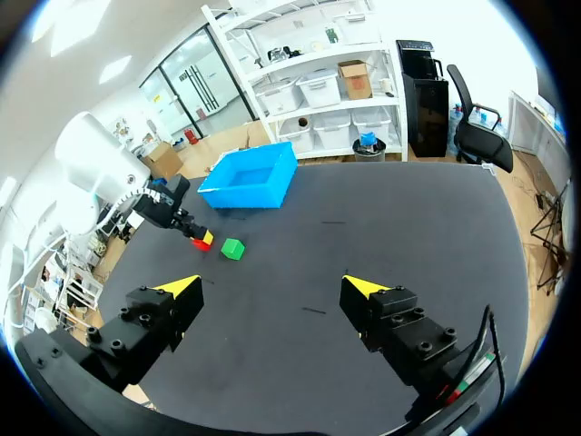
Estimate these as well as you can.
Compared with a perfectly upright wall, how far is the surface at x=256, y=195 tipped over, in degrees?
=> 2°.
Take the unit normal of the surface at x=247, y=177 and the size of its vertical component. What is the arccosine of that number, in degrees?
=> 3°.
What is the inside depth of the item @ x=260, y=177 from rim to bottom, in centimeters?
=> 6.9 centimeters.
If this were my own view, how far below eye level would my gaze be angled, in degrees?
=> 45°.
